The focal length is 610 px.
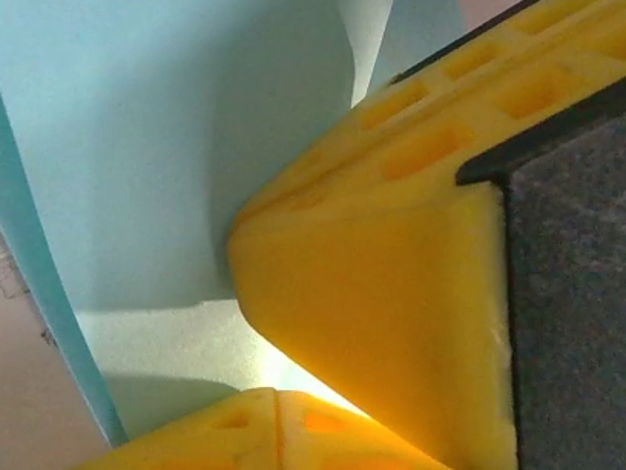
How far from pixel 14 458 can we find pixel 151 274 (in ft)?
0.09

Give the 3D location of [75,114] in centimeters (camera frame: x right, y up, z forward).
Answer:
(-2.8, 1.4, 7.0)

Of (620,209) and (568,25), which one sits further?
(568,25)

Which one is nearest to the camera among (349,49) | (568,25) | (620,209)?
(620,209)

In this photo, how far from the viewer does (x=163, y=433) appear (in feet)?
0.25

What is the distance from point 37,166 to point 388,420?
50 mm

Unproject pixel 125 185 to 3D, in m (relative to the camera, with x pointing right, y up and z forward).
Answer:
(-0.024, 0.006, 0.075)

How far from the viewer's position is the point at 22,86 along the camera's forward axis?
0.07m

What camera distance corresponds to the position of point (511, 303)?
0.186 feet

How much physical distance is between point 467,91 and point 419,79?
1.5cm

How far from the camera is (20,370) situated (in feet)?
0.23

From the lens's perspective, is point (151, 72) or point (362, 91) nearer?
point (151, 72)

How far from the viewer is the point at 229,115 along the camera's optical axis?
0.09m

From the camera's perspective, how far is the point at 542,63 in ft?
0.22

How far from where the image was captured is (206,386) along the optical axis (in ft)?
0.29

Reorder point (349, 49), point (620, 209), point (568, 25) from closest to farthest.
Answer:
point (620, 209)
point (568, 25)
point (349, 49)

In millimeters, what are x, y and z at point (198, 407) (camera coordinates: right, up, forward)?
(-17, -25, 89)

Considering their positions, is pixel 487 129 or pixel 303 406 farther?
pixel 303 406

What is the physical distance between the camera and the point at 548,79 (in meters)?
0.07

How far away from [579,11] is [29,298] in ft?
0.25

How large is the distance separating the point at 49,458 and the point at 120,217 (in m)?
0.03

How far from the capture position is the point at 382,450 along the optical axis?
0.07 metres
